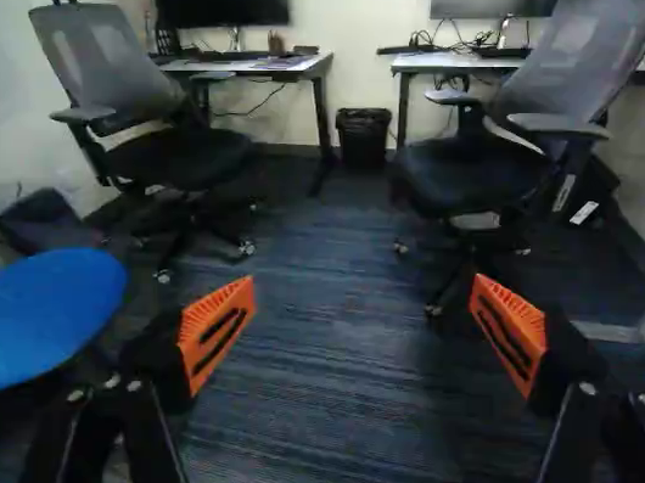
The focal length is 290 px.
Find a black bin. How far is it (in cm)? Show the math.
Location: (363, 127)
Endpoints: (363, 108), (363, 169)
Size in pixels = 169 - 108 = 61 px
Physical size ~ 41.0 cm
Distance from the camera = focal length * physical size / size in pixels = 290 * 41.0 / 61 = 194.9 cm
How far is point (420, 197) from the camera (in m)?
0.91
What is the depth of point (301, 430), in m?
0.84
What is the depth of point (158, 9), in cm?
169.0
